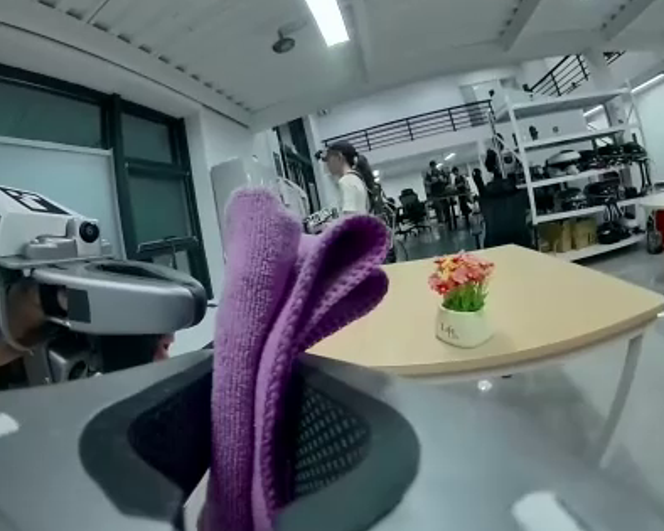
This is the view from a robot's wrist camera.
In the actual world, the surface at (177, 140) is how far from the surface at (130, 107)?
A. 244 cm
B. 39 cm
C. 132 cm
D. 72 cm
D.
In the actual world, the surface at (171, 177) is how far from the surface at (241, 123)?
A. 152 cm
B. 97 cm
A.
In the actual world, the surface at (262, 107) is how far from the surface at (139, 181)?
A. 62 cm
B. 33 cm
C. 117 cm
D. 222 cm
D.
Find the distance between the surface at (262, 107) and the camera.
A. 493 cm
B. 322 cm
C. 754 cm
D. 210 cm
B.
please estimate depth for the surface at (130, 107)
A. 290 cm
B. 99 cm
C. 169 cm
C.
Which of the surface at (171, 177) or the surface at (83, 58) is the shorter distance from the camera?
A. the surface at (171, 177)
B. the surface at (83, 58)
B.
